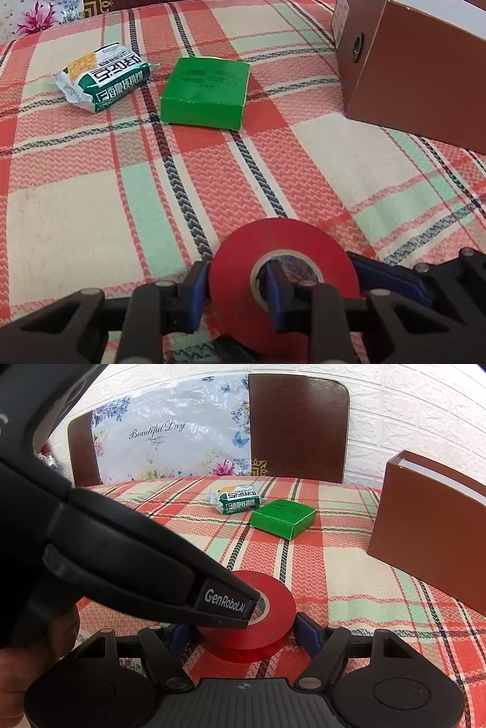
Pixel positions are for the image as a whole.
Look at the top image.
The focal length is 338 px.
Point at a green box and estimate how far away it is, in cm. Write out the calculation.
Pixel: (206, 91)
Edge pixels: (164, 87), (246, 96)
Span in the image = √((246 - 164)² + (96 - 87)²) = 82 px
Actual span ≈ 5.6 cm
Distance = focal length × actual span / span in the image = 338 × 5.6 / 82 = 23.1 cm
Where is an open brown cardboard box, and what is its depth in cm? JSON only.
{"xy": [461, 81], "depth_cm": 18.7}
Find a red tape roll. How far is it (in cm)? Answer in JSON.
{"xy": [280, 234], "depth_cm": 14.6}
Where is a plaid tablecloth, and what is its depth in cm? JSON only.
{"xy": [64, 217], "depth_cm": 16.9}
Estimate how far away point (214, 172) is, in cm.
19.8
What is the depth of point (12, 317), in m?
0.129
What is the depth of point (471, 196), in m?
0.200
